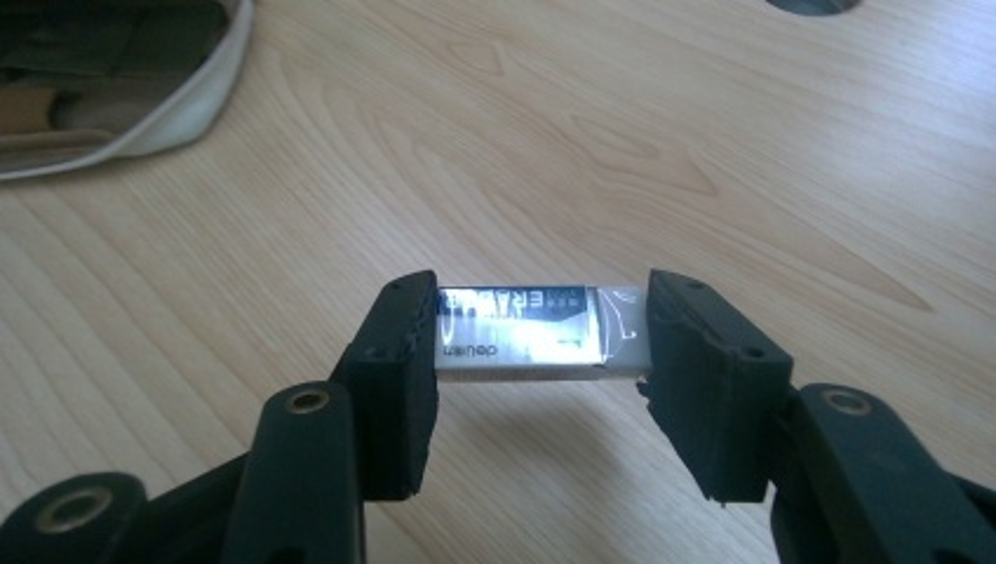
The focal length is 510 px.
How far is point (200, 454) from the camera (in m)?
0.146
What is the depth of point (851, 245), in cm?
16.8
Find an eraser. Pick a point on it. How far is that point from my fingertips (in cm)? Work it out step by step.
Where the fingertips would meet: at (537, 311), depth ≈ 11.2 cm
Eraser: at (527, 332), depth ≈ 9.1 cm
Forward = object depth − fingertip depth = 9.1 − 11.2 = -2.1 cm
Right of the fingertips ≈ -0.3 cm
Down from the fingertips ≈ 0.3 cm
Total distance = √(forward² + right² + down²) = √((-2.1)² + (-0.3)² + 0.3²) = 2.1 cm
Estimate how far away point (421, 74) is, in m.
0.216
